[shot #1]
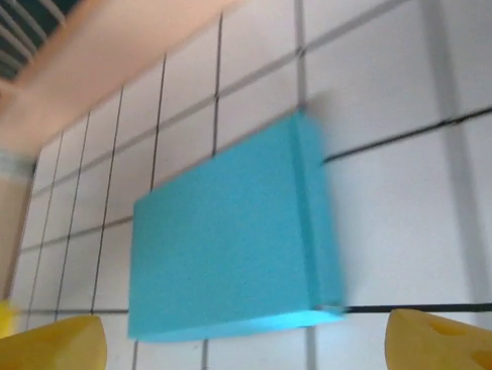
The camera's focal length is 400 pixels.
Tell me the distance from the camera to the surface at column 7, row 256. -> The depth is 755mm.
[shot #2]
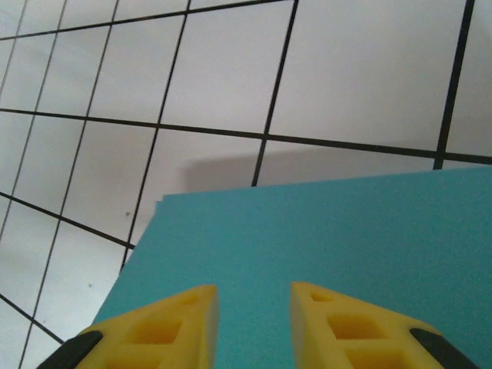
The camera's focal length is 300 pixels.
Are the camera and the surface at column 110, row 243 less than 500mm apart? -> Yep.
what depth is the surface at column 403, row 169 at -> Depth: 159mm.
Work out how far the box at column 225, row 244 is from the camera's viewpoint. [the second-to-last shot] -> Roughly 287mm from the viewpoint.
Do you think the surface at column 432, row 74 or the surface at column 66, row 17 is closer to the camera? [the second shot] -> The surface at column 432, row 74 is nearer.
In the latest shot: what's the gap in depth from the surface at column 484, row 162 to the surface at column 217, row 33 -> 93mm, approximately.
